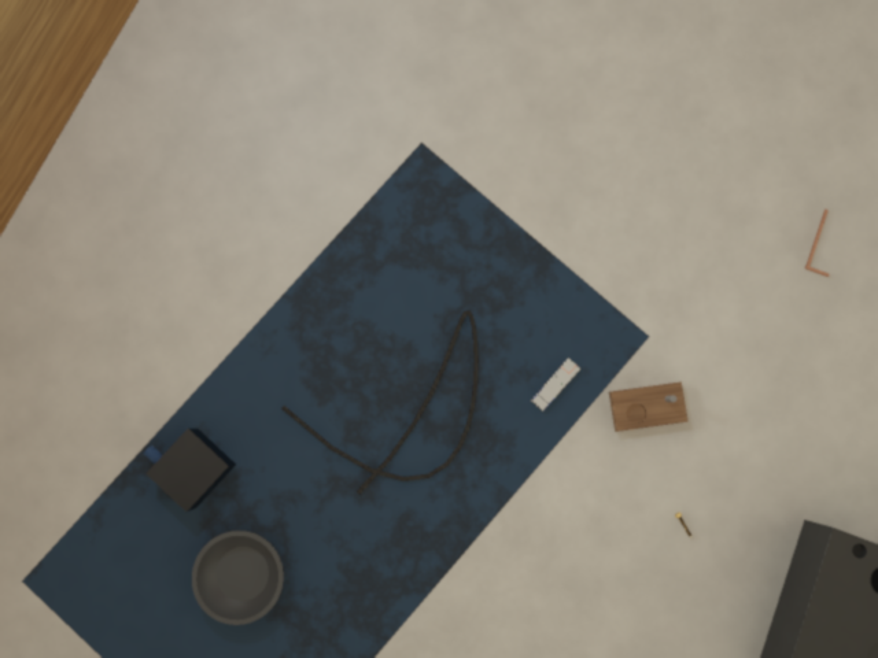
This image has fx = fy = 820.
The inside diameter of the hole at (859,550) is 14 mm.
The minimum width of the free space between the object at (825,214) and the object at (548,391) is 266 mm.
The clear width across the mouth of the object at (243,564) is 83 mm.
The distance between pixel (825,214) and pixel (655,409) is 284 mm.
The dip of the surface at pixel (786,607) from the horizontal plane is 90°.
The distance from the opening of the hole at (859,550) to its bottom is 9 mm.
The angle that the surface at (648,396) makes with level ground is 1°.
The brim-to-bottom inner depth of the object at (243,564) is 20 mm.
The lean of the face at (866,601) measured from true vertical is 90°.
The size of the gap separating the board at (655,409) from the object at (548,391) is 39 mm.
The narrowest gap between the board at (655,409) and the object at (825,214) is 184 mm.
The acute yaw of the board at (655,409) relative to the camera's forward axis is 84°.
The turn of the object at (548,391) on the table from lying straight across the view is 48°.
